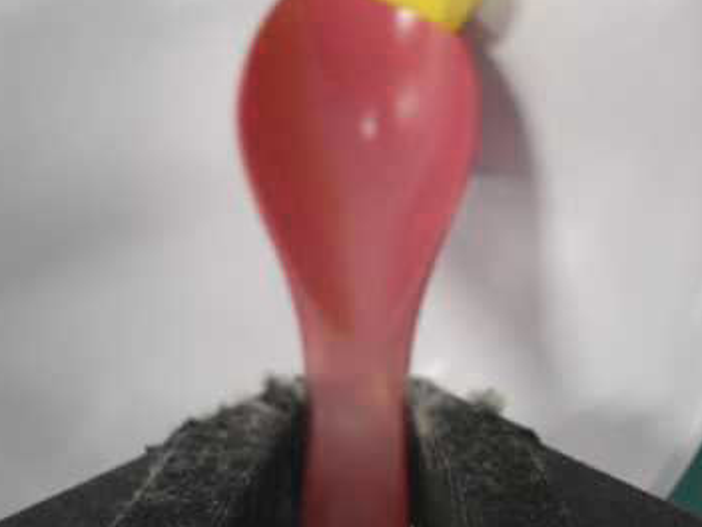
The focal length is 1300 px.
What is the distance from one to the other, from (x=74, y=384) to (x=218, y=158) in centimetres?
4.7

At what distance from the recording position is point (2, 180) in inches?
8.93

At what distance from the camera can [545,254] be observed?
0.205 m

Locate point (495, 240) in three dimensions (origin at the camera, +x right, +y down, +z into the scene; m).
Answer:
(0.023, -0.004, 0.211)

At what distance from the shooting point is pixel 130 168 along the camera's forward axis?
23.3 centimetres

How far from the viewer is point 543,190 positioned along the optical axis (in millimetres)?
207

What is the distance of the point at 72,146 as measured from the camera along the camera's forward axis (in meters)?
0.231

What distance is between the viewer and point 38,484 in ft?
0.704

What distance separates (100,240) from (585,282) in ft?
0.287

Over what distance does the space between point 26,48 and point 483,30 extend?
0.256 ft

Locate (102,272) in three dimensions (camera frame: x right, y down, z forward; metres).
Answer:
(-0.044, 0.002, 0.231)

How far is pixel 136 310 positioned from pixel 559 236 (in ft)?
0.252

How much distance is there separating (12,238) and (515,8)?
3.69 inches

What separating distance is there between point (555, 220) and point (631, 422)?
0.043 meters

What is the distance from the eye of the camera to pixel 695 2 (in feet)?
0.572

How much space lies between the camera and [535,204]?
208mm

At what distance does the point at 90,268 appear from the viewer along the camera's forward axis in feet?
0.758

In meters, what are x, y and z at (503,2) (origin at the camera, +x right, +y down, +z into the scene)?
(0.024, -0.041, 0.208)
